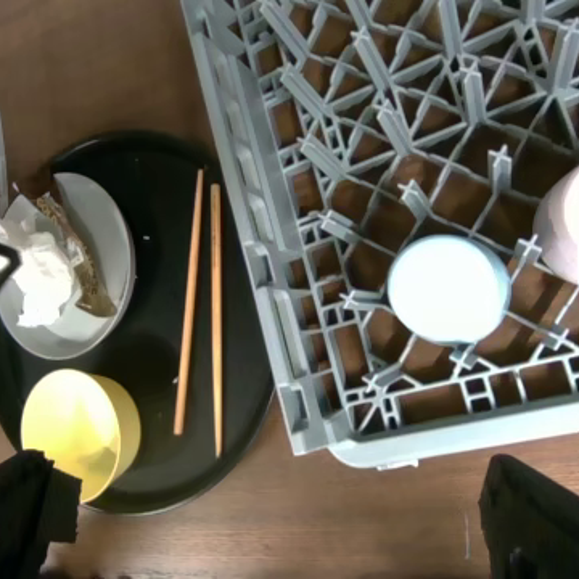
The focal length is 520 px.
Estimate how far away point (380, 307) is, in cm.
39.6
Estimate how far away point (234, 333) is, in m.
0.459
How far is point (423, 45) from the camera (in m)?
0.389
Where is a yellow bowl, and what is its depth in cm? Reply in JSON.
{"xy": [81, 417], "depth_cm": 51.2}
